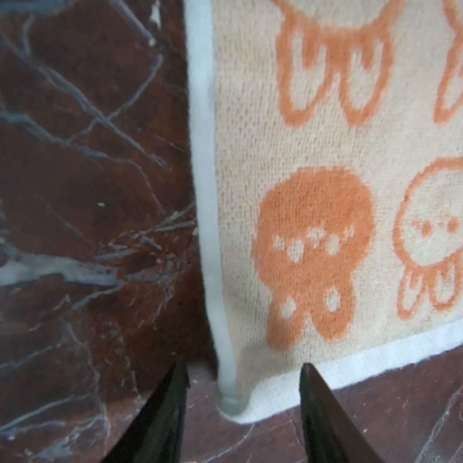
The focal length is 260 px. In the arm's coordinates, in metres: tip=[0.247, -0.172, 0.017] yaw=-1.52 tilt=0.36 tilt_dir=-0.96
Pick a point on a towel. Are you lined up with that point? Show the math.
Towel: pixel (402, 134)
Spot straight below the gripper: (234, 363)
Gap right in the image ~ 0.064 m
Gap up in the image ~ 0.080 m
Image right, in the arm's axes = (cos(yaw), sin(yaw)) = (cos(-1.52), sin(-1.52)) = (0.051, -0.999)
Image up, in the arm's axes = (-sin(yaw), cos(yaw)) = (0.999, 0.051)
Move = gap right * image right + gap up * image up = 0.064 * (0.051, -0.999) + 0.080 * (0.999, 0.051) = (0.083, -0.060) m
Goal = tip + move = (0.247, -0.172) + (0.083, -0.060) = (0.330, -0.232) m
Distance to move = sqrt(0.083**2 + (-0.060)**2) = 0.102 m
Lined up (within 0.02 m)? 0.102 >= 0.02, so no
